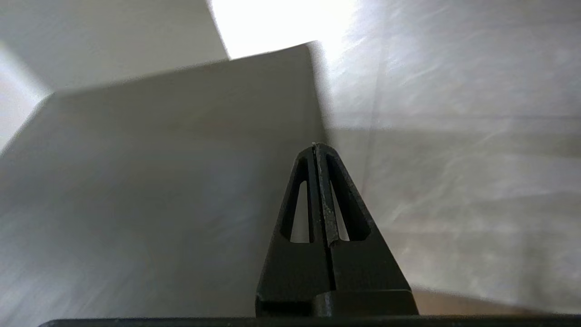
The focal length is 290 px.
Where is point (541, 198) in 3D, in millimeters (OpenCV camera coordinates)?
(641, 87, 747)

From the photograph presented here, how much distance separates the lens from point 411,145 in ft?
3.12

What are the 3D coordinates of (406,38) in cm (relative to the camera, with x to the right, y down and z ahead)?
(54.3, -59.4, 137.9)

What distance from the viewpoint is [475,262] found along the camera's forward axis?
26.84 inches

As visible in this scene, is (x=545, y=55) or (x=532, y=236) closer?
(x=532, y=236)

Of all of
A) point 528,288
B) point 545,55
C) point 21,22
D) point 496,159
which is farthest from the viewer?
point 545,55

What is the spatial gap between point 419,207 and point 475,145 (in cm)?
29.4

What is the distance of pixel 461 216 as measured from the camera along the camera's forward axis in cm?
76.0

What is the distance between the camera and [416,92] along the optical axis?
1109 millimetres

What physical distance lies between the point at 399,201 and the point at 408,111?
0.39 meters

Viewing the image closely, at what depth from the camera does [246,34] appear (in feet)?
5.88

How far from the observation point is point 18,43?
474 millimetres

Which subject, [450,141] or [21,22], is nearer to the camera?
[21,22]

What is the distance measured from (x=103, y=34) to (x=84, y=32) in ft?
0.13

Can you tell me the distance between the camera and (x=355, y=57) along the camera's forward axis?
136.1 cm

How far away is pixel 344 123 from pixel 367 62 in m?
0.41

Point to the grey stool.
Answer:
(158, 158)

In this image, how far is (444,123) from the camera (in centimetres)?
98.1
